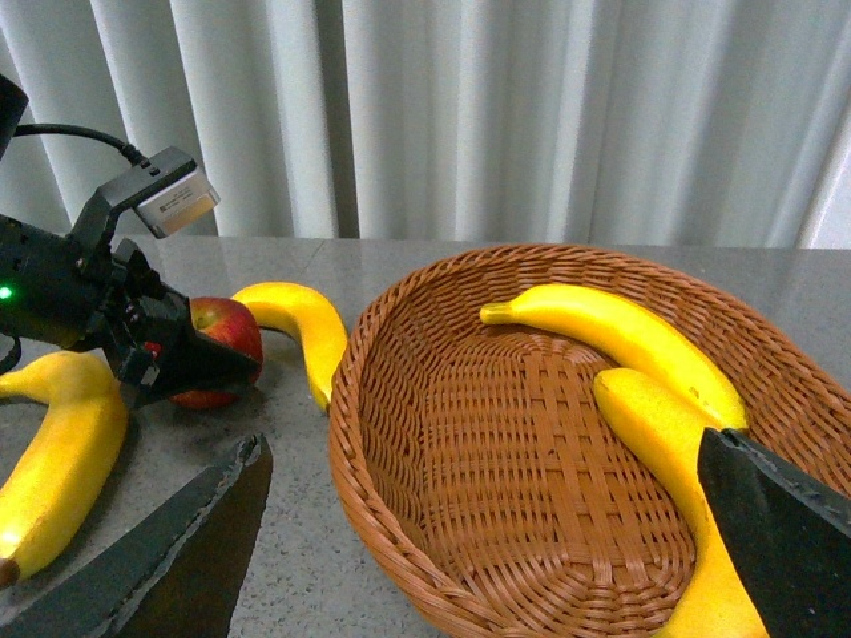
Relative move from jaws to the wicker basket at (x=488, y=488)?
Right 2 centimeters, down 14 centimeters, forward 12 centimeters.
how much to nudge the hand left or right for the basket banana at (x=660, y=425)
Right 11 centimeters.
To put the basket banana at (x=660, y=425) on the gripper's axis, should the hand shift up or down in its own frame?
Down.
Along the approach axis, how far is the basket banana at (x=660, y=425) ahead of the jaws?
14 centimeters.
